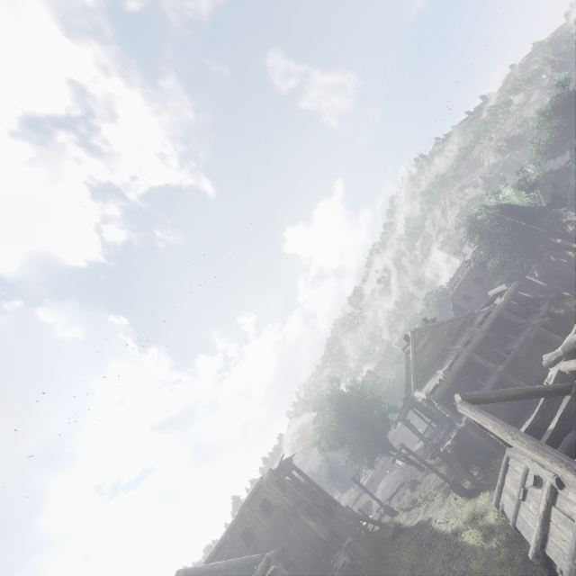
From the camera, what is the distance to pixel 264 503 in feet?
74.5

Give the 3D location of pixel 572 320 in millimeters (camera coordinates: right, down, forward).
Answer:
(22934, 2645, 23188)

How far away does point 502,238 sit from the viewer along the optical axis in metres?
28.3

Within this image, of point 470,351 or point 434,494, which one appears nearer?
point 470,351

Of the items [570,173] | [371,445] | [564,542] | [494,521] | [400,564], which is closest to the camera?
[564,542]

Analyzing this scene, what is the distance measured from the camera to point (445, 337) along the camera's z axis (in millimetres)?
24594

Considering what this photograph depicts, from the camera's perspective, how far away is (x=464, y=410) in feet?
33.9

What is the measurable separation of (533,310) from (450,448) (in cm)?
1546

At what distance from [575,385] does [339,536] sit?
18702mm

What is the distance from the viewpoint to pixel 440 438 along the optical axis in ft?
70.7

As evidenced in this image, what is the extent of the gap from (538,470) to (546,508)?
1.28 meters

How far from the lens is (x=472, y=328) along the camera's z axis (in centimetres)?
2212

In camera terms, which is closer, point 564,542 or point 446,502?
point 564,542

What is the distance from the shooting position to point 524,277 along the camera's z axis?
30328 mm

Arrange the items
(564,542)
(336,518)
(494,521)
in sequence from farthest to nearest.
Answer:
(336,518), (494,521), (564,542)

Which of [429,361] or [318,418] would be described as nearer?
[429,361]

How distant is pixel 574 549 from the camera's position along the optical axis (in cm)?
726

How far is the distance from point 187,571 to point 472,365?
23.6m

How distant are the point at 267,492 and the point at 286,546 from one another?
372 cm

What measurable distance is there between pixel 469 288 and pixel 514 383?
14618mm

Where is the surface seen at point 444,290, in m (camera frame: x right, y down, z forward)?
(39.34, 0.57, 72.56)

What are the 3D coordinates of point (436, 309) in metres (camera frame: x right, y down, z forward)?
(36.92, 5.27, 71.81)

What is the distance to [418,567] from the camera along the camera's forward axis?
1702 cm
